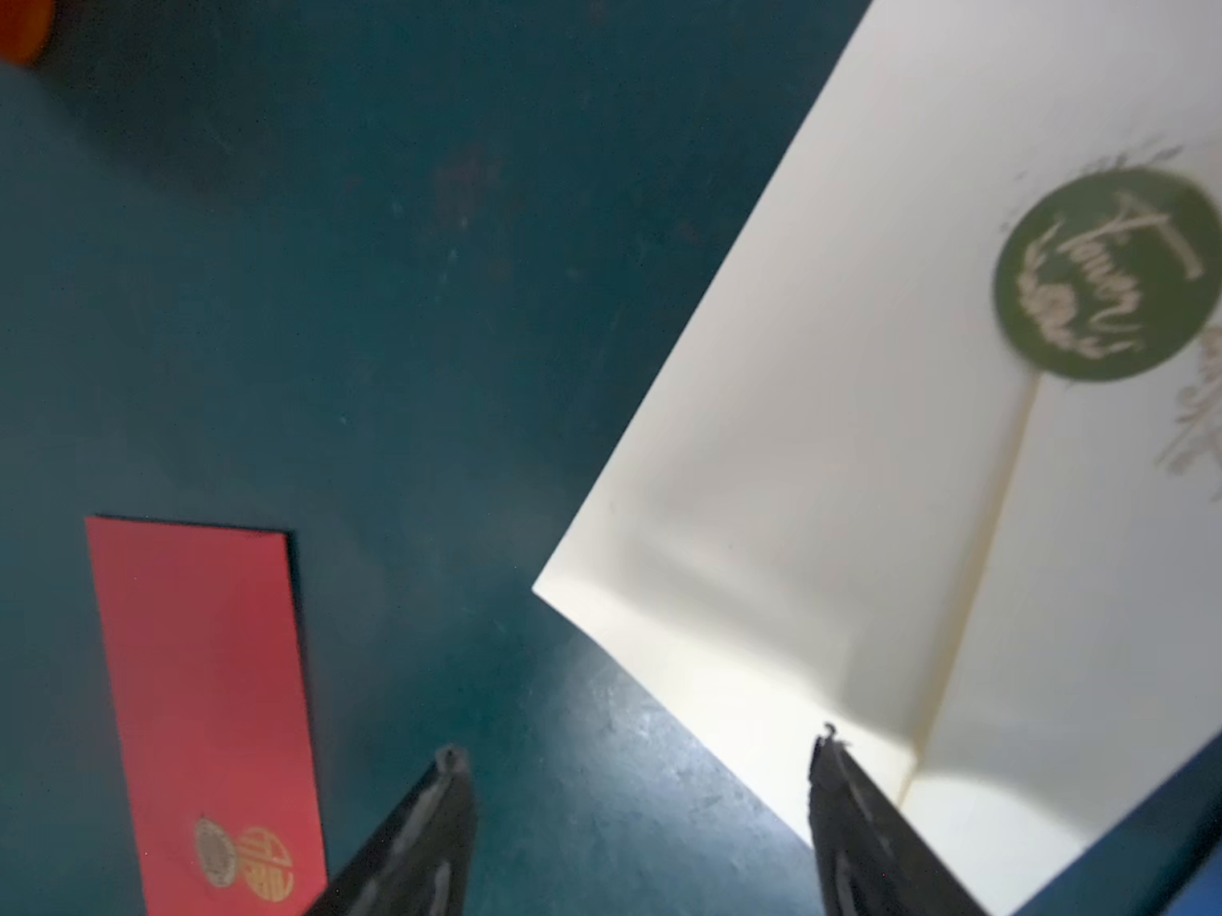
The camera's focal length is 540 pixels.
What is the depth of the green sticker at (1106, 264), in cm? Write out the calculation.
Physical size ≈ 3.0 cm
Edges: (1066, 184), (1157, 366)
Size in the image = √((1157 - 1066)² + (366 - 184)²) = 203 px
Depth = focal length · physical size / size in the image = 540 · 3.0 / 203 = 8.0 cm
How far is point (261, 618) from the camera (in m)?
0.174
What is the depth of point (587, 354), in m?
0.119
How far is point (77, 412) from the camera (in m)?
0.202
